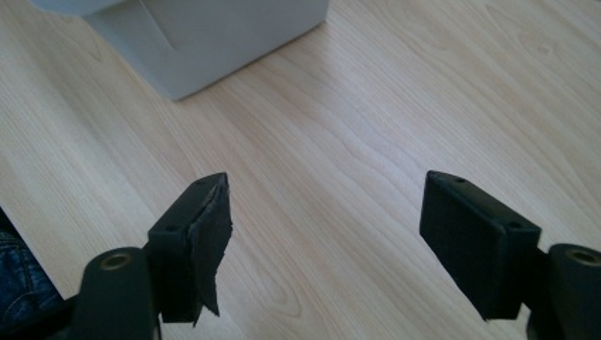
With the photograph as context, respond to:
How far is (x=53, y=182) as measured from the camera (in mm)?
235

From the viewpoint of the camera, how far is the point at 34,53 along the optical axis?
26.1cm

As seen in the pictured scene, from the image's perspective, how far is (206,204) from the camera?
80 millimetres

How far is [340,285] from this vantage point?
0.718 feet

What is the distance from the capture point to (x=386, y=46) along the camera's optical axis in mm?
263

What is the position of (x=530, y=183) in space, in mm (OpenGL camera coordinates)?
(178, -11, -236)

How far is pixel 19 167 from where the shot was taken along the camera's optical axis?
23.8 centimetres

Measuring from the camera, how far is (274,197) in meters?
0.233

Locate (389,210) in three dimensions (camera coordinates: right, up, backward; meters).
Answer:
(0.067, -0.031, -0.231)

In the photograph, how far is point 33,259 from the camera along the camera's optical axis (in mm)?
229

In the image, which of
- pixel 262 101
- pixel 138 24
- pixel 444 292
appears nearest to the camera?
pixel 138 24

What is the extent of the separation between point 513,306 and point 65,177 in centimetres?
28.4

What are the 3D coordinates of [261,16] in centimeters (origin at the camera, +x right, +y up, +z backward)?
(-2.6, 10.5, -21.0)

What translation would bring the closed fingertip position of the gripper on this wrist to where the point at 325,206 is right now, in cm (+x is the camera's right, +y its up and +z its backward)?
(1.0, -2.1, -11.9)

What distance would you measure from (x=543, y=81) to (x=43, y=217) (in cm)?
41.1

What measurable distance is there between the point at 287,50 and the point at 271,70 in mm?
23

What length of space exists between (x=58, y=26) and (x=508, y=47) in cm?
39.0

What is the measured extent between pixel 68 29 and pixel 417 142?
0.312 meters

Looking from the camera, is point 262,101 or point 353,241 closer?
point 353,241

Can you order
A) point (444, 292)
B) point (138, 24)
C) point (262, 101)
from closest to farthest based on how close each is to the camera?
point (138, 24) < point (444, 292) < point (262, 101)

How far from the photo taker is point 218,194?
8.8 centimetres

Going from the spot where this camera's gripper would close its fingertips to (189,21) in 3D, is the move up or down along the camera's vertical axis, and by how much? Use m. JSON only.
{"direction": "up", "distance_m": 0.093}

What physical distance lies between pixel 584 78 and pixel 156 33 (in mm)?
329

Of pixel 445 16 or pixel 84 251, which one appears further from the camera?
pixel 445 16

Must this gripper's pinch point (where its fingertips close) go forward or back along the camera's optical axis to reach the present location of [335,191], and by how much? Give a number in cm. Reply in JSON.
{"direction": "forward", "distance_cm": 12.2}

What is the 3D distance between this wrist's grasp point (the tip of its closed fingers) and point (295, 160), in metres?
0.128

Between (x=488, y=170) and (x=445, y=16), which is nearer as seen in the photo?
(x=488, y=170)
